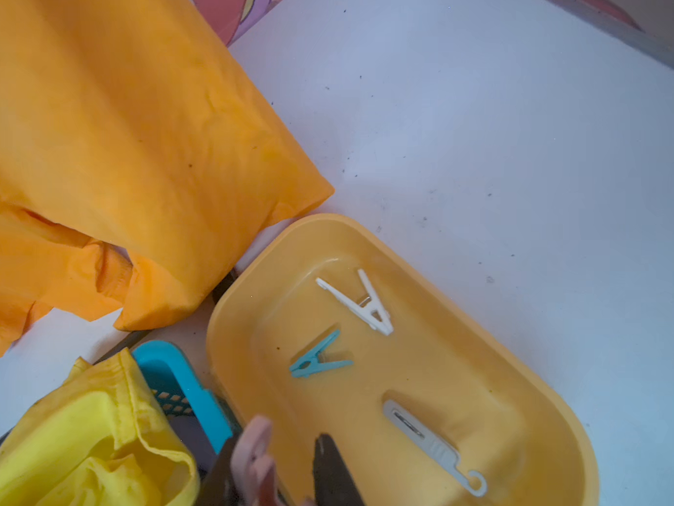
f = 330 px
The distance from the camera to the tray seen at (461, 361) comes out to 273 millimeters.
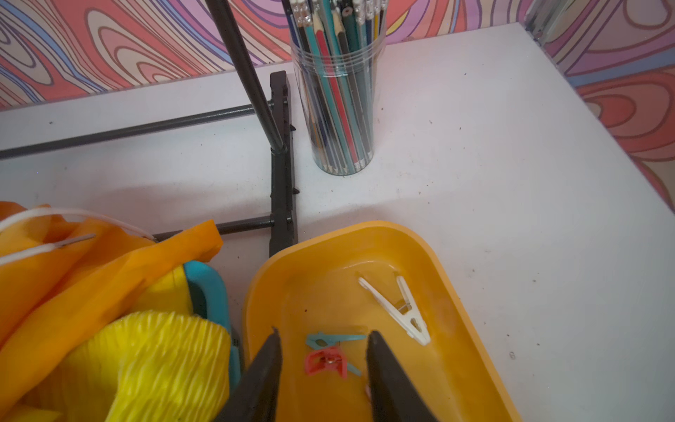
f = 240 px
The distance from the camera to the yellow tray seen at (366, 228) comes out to 214 millimeters.
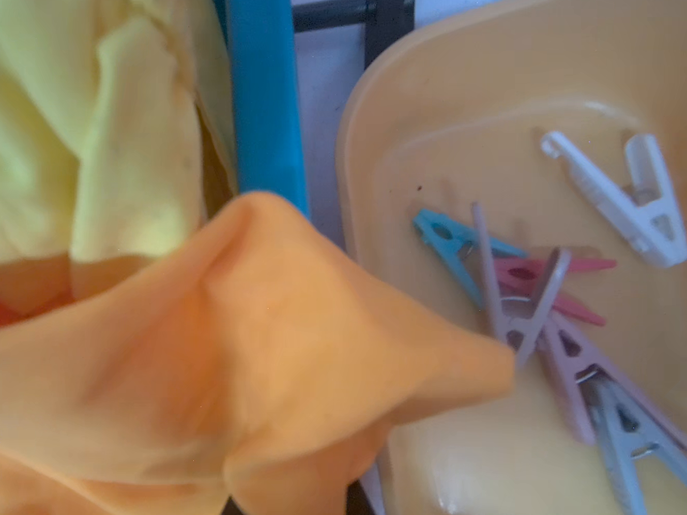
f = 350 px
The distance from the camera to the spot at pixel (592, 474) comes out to 176 millimeters.
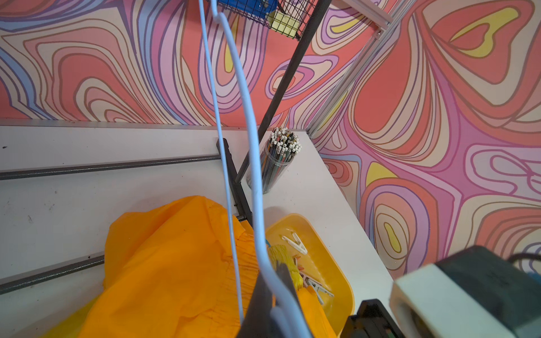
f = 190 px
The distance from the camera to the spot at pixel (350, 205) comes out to 770 millimeters.
